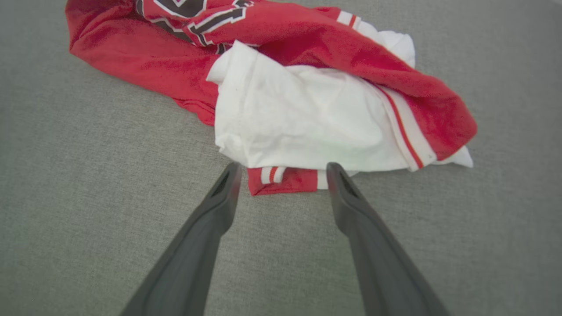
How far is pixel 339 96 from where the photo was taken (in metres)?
0.138

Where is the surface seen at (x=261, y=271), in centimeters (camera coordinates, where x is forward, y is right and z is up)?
(14.5, -1.3, -7.9)

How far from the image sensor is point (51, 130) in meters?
0.189

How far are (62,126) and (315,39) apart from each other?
0.234m

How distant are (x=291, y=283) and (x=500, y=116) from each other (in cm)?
22.2

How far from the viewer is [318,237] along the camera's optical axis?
0.489 ft

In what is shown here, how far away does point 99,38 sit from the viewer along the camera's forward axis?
0.195 meters

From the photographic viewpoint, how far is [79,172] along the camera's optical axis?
17.4 cm

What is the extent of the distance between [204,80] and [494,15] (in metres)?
0.334

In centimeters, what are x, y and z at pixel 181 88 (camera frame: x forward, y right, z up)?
(18.2, -8.3, 5.7)

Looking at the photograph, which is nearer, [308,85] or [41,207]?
[308,85]

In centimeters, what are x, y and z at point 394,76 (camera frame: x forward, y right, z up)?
(12.8, 6.9, 4.7)

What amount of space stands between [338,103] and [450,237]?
12.3cm

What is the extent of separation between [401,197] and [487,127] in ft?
0.340

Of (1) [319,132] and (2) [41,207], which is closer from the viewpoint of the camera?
(1) [319,132]

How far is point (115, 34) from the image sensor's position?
199 mm

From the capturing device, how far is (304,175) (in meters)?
0.153

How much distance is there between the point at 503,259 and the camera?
0.460 feet

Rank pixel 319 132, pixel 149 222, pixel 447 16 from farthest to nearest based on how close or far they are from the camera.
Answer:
pixel 447 16
pixel 149 222
pixel 319 132

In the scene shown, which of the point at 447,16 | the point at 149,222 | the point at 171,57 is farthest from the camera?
the point at 447,16

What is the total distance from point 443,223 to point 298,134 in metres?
0.123

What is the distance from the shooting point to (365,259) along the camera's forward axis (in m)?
0.066

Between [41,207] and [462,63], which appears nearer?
[41,207]
